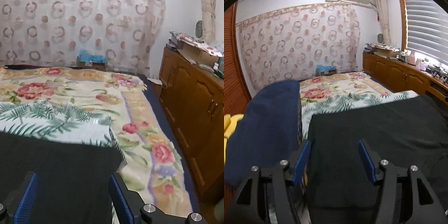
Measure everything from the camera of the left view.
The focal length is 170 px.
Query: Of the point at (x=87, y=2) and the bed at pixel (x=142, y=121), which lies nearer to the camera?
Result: Looking at the point at (x=87, y=2) and the bed at pixel (x=142, y=121), what sits nearer the lens is the bed at pixel (x=142, y=121).
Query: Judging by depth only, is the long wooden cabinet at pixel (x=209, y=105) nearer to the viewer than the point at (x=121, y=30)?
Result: Yes
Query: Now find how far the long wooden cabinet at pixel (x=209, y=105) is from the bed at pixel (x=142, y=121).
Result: The straight-line distance between the bed at pixel (x=142, y=121) and the long wooden cabinet at pixel (x=209, y=105) is 2.1 ft.
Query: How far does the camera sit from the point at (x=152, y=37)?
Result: From the viewpoint of this photo, the point at (x=152, y=37) is 5.9 ft away.
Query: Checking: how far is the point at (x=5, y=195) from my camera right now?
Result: In camera coordinates, the point at (x=5, y=195) has a depth of 0.5 ft.
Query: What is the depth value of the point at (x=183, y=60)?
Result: The camera sees the point at (x=183, y=60) at a depth of 4.9 ft.
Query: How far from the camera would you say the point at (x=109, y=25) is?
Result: The camera is separated from the point at (x=109, y=25) by 5.6 ft.
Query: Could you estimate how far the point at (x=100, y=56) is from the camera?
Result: Seen from the camera, the point at (x=100, y=56) lies at a depth of 6.1 ft.
